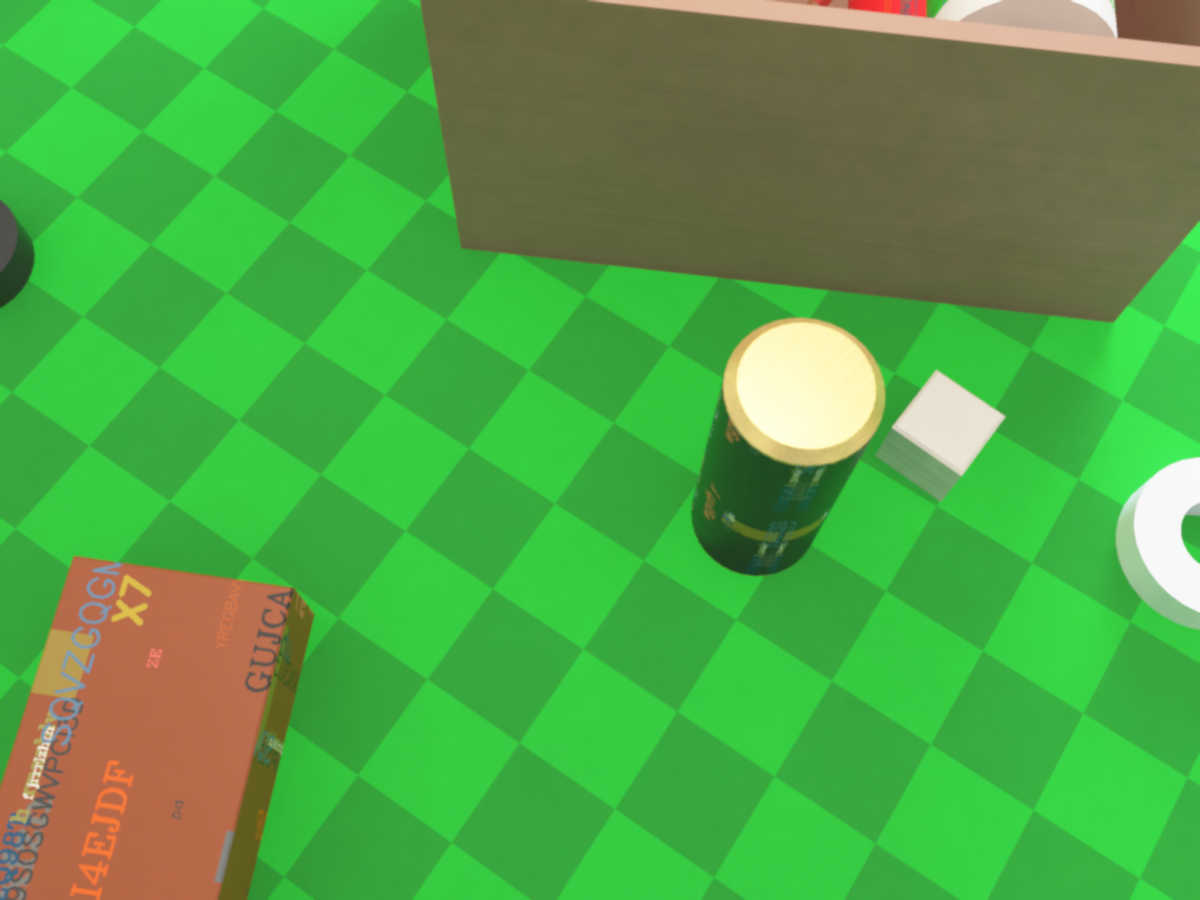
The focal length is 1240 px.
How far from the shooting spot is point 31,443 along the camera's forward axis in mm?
535

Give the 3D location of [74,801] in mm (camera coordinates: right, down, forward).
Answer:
(-186, 124, 440)

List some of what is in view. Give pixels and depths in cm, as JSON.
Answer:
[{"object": "can", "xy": [783, 442], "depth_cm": 39.6}]

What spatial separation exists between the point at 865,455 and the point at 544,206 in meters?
0.175

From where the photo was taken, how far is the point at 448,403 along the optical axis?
546 mm

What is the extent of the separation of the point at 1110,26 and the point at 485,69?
22.6 centimetres

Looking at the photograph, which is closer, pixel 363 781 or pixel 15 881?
pixel 15 881

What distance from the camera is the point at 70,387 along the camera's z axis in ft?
1.790

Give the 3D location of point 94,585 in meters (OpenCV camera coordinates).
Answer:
(-0.191, 0.051, 0.470)

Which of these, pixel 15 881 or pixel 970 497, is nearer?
pixel 15 881

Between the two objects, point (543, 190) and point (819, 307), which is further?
point (819, 307)

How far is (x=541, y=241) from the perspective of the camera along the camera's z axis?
56.1cm

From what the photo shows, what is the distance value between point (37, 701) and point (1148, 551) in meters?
0.434

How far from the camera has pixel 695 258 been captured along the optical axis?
0.558 metres

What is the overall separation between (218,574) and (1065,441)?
0.366 meters

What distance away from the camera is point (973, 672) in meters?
0.504

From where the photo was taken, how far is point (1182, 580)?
1.642 ft

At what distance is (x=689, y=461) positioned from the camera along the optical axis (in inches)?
21.14
